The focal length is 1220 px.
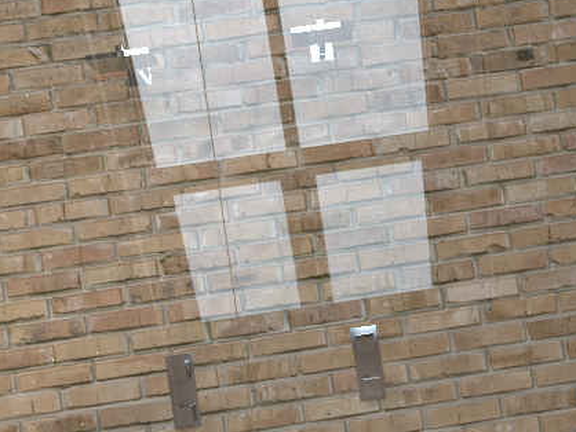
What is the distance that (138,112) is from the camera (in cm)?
314

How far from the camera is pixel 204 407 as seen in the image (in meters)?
3.06

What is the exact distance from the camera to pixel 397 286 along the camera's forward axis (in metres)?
3.07

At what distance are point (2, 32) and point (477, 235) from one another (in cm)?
131

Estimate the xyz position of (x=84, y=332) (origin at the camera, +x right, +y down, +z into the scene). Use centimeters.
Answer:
(-50, 29, 309)

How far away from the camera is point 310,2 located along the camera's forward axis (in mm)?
3151

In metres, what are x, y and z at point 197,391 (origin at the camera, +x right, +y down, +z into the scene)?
(-0.22, 0.44, 3.07)

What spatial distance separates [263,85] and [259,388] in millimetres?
766

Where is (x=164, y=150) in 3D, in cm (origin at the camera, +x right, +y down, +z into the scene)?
(-31, -16, 313)

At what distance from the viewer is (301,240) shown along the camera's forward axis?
3093 mm

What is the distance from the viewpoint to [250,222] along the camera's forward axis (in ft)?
10.2

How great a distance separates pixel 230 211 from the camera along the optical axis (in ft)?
10.2

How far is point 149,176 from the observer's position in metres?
3.12

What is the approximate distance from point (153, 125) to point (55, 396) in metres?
0.72

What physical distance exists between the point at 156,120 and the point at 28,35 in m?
0.39

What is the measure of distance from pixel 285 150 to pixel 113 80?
0.47 m

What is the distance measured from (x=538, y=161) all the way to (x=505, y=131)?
0.38 ft

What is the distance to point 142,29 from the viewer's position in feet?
10.4
